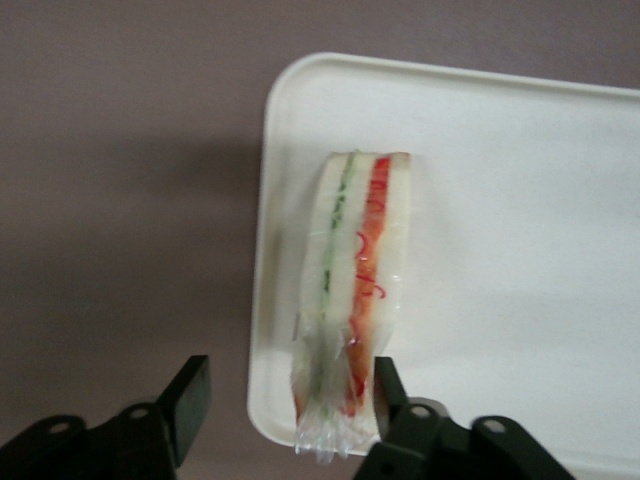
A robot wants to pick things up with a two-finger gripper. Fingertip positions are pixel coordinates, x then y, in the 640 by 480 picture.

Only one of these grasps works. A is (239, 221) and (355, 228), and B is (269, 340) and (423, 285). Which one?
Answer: B

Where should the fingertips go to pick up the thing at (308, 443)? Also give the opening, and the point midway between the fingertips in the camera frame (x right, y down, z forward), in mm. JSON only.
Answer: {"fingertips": [[277, 290], [410, 315]], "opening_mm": 66, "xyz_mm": [10, 28, 190]}

